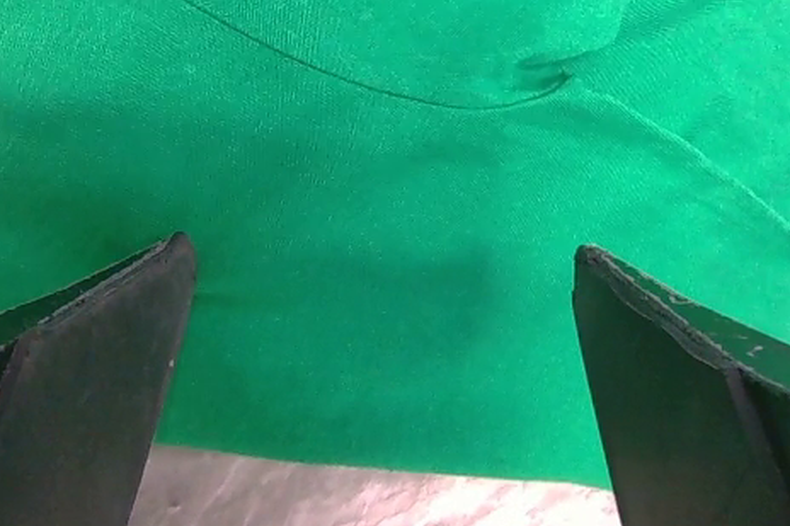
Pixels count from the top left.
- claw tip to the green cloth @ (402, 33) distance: 0.061 meters
